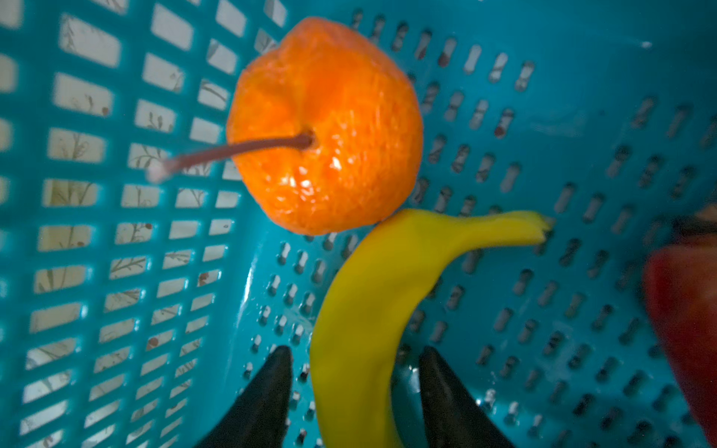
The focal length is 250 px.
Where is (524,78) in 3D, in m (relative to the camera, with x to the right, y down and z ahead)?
(0.058, -0.045, 0.086)

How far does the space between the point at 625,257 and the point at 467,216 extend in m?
0.052

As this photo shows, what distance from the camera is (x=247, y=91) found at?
0.216 feet

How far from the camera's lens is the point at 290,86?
0.061 metres

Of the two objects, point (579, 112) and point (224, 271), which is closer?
point (579, 112)

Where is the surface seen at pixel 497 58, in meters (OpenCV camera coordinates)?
(0.050, -0.052, 0.087)

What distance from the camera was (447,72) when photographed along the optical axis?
0.092m

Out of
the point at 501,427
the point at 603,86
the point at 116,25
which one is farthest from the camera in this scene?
the point at 501,427

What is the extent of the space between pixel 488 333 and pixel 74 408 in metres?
0.149

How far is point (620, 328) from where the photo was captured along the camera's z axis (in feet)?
0.290

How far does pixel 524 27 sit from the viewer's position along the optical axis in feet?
0.275

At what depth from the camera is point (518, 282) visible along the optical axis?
0.094 metres

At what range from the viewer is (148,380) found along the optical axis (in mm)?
104

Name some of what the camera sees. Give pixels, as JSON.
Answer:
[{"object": "banana", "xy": [372, 279]}]

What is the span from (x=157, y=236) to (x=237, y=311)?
5.7 centimetres

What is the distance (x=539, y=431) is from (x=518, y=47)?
136 millimetres

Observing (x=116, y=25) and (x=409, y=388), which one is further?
(x=409, y=388)

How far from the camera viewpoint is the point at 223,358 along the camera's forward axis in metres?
0.130
